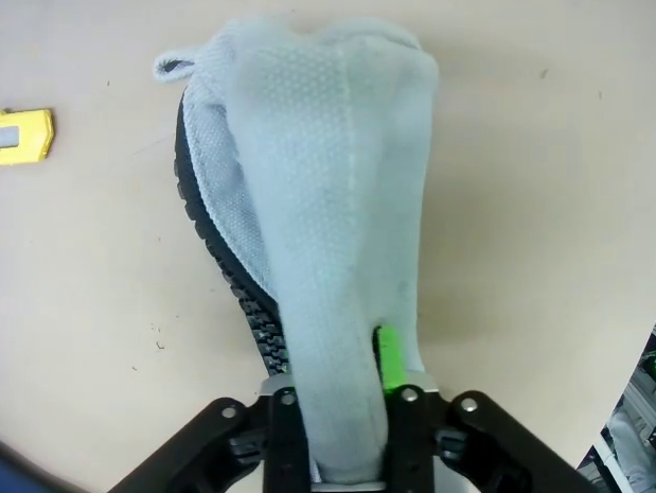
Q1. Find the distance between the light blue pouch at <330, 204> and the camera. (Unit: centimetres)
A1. Approximately 8.8 cm.

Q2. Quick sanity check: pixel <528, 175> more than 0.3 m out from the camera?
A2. No.

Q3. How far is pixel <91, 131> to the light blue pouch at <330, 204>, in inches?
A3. roughly 4.5 in

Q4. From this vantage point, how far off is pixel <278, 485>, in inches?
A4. It's 3.0 in away.

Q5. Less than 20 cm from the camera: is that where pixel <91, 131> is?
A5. Yes.

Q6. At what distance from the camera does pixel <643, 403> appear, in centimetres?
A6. 95.9 cm or so.

